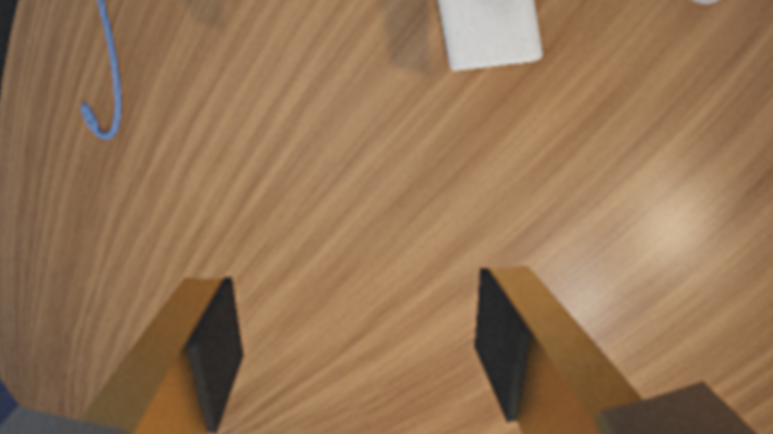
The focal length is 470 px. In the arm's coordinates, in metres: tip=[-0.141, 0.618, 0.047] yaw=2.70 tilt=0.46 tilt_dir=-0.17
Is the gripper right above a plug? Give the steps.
Plug: pixel (486, 6)
Spot straight below the gripper: (461, 172)
Offset right in the picture ≈ 0.011 m
Offset up in the picture ≈ 0.075 m
Picture right, in the arm's axes = (cos(yaw), sin(yaw)) = (cos(2.70), sin(2.70)) = (-0.904, 0.427)
Picture up, in the arm's axes = (-sin(yaw), cos(yaw)) = (-0.427, -0.904)
Move = offset right × picture right + offset up × picture up = 0.011 × (-0.904, 0.427) + 0.075 × (-0.427, -0.904) = (-0.042, -0.063) m
Goal = tip + move = (-0.141, 0.618) + (-0.042, -0.063) = (-0.183, 0.555) m
Length of the move = √((-0.042)² + (-0.063)²) = 0.076 m
Lined up (within 0.02 m)? 0.076 ≥ 0.02, so no
